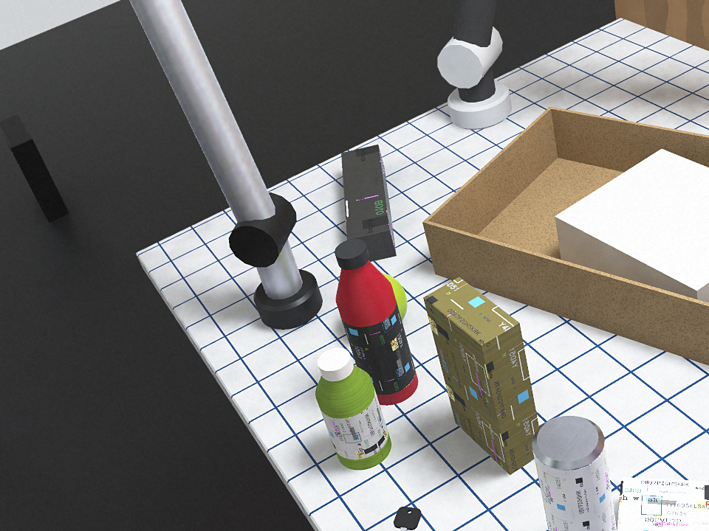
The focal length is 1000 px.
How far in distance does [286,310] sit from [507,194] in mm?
310

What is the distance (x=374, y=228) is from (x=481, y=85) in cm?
30.8

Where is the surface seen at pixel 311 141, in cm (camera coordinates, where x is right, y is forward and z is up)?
(-15.0, 347.3, 43.2)

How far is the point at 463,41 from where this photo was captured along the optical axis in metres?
1.32

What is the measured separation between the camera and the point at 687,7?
1.40 meters

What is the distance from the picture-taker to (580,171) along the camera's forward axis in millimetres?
1244

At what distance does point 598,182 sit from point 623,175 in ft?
0.35

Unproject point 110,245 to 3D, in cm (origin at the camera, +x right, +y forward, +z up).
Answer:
(-79.0, 324.3, 6.6)

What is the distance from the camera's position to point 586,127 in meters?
1.22

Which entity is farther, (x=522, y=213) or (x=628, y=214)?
(x=522, y=213)

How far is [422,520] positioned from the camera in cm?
88.1

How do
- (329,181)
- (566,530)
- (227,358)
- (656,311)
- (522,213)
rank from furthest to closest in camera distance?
1. (329,181)
2. (522,213)
3. (227,358)
4. (656,311)
5. (566,530)

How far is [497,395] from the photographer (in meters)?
0.84

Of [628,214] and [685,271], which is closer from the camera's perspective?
[685,271]

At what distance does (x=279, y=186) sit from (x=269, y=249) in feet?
1.11

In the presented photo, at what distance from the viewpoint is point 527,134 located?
1.21 metres

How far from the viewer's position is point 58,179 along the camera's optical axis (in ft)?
12.15
